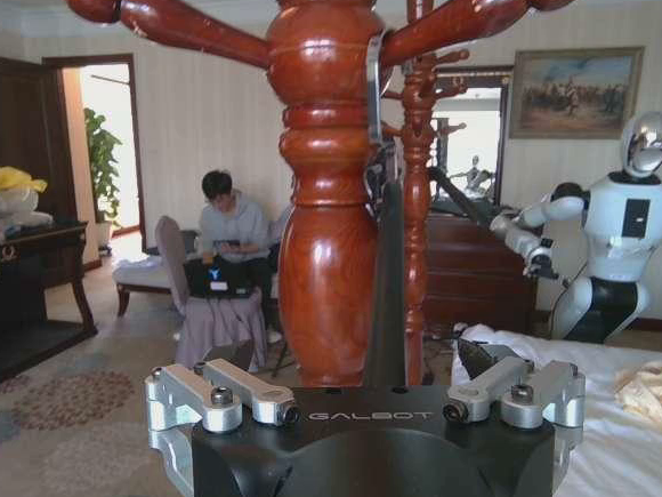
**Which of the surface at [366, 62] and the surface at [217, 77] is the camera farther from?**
The surface at [217, 77].

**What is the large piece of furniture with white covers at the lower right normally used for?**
Sleeping or resting on

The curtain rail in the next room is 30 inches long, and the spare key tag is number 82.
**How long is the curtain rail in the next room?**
The curtain rail in the next room is 30 inches long.

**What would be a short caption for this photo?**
Robot gripper facing carved wood indoors

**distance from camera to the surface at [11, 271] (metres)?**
Roughly 2.83 m.

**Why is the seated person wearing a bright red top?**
The seated person's top is not bright red; it is a pale grey.

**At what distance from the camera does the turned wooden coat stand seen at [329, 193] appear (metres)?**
Roughly 0.31 m.

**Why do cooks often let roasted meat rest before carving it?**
Resting helps the meat keep more of its juices when it is cut.

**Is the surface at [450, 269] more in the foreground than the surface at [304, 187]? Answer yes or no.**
No.

